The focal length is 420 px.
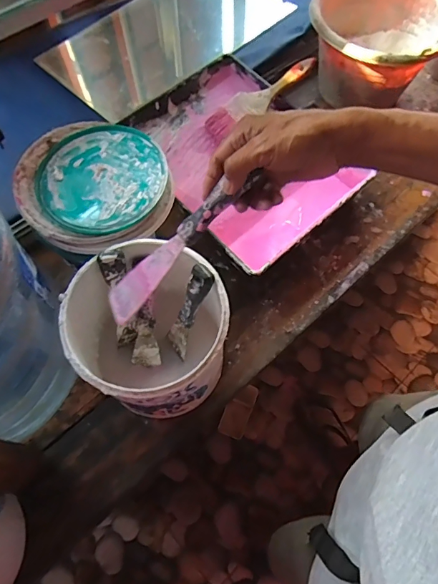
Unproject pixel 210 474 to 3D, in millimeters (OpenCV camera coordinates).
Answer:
(-27, 548, 1249)

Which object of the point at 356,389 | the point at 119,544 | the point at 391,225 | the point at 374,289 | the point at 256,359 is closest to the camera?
the point at 256,359

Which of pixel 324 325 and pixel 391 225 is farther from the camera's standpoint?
pixel 324 325

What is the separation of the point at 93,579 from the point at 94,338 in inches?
36.84

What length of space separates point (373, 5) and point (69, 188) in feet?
2.352

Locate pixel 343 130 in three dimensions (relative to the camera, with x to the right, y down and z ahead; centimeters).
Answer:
(9.8, -12.6, 32.6)

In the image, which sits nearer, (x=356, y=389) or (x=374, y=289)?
(x=356, y=389)

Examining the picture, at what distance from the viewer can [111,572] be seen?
115.9 cm

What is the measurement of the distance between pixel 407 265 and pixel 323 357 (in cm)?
49.3

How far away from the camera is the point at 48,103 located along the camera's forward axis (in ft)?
2.684

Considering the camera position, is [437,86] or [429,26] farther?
[437,86]

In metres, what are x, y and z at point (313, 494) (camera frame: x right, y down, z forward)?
(0.275, 0.586, 1.209)

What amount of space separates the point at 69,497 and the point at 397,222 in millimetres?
681

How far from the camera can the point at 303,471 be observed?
1.235 meters

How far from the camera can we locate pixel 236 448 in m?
1.271

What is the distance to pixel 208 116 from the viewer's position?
2.461 ft

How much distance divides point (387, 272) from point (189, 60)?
990mm

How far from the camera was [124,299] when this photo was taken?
430mm

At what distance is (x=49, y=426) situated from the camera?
59.6 centimetres

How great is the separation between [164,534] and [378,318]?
0.970 meters

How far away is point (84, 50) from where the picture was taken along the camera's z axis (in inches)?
46.22

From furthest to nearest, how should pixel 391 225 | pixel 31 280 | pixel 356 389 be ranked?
pixel 356 389
pixel 391 225
pixel 31 280

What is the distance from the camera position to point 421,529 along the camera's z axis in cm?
29.2
